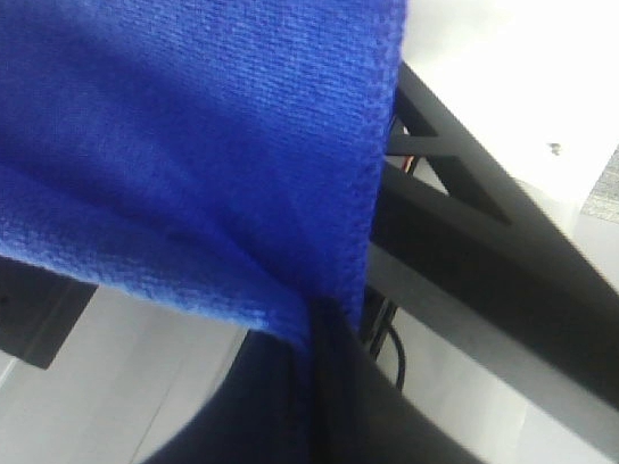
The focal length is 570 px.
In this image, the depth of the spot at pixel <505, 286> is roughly 8.0in.
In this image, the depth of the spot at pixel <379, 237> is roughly 9.1in.
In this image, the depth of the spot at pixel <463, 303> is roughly 8.2in.
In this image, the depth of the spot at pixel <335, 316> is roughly 4.3in.
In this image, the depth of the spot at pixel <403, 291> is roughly 9.6in.
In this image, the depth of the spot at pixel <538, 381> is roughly 8.1in.
